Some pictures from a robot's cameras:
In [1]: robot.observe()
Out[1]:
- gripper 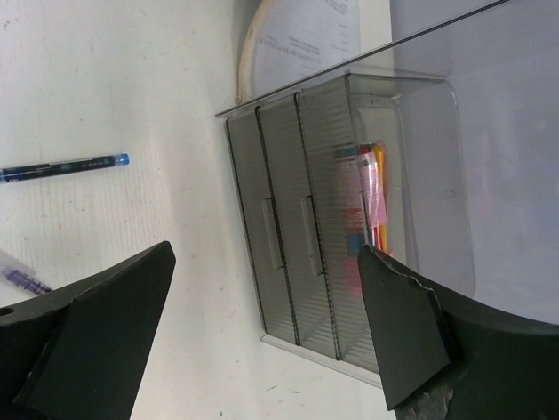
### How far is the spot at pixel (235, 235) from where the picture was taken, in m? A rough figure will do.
0.37m

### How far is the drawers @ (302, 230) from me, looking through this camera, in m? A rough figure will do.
0.33m

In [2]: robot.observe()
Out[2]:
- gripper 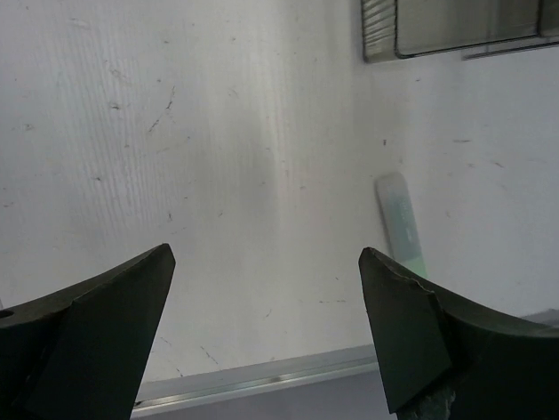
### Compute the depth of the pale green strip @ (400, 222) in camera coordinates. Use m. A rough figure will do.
0.29m

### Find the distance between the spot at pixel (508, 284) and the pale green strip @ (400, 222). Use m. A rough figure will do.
0.15m

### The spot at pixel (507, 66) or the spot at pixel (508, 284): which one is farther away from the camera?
the spot at pixel (508, 284)

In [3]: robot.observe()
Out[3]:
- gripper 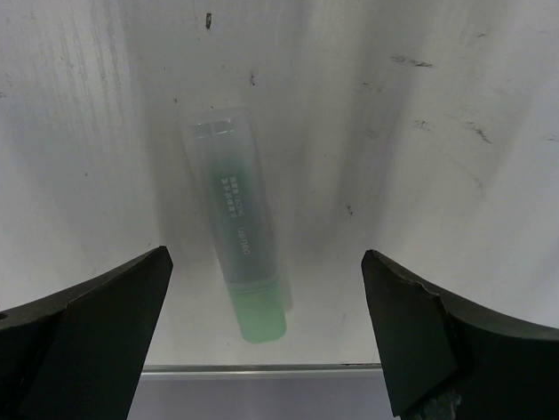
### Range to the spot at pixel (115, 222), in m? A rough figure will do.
0.15m

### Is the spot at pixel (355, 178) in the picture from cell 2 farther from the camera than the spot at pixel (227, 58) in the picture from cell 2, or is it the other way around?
the spot at pixel (355, 178) in the picture from cell 2

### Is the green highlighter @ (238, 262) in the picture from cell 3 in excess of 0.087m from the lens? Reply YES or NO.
YES

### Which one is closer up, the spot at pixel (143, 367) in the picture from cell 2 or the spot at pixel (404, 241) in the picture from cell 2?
the spot at pixel (143, 367) in the picture from cell 2

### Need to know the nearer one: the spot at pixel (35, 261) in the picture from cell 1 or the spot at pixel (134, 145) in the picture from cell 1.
the spot at pixel (35, 261) in the picture from cell 1

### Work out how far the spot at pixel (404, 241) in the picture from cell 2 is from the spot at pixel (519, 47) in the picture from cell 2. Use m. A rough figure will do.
0.17m

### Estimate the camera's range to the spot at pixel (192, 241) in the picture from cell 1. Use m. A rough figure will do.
0.34m

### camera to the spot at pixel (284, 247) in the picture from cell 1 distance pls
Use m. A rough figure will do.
0.34m

